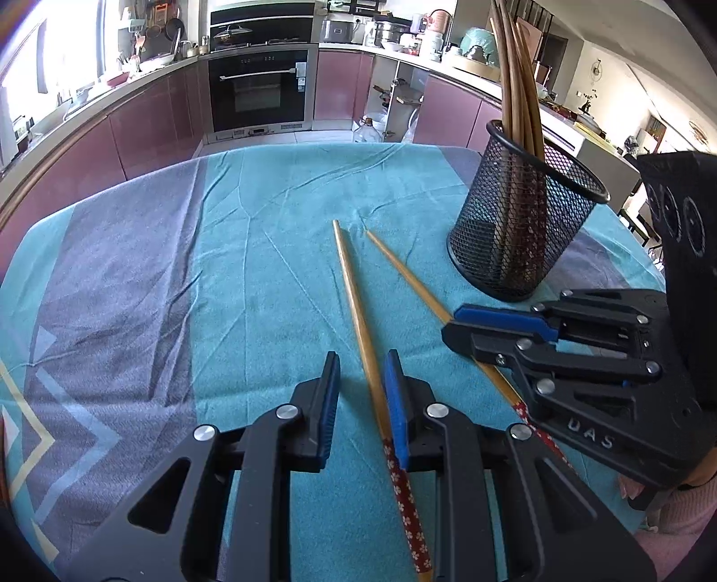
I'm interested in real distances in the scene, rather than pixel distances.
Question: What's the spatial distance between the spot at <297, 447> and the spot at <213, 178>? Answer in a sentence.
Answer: Between the spot at <297, 447> and the spot at <213, 178>, the distance is 23.7 centimeters.

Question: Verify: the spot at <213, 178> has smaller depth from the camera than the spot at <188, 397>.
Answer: No.

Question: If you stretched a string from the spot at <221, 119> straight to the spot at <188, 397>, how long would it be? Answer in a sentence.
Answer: The spot at <221, 119> and the spot at <188, 397> are 235.1 centimeters apart.

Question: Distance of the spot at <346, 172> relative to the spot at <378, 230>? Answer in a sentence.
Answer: A string stretched from the spot at <378, 230> to the spot at <346, 172> would measure 8.2 centimeters.

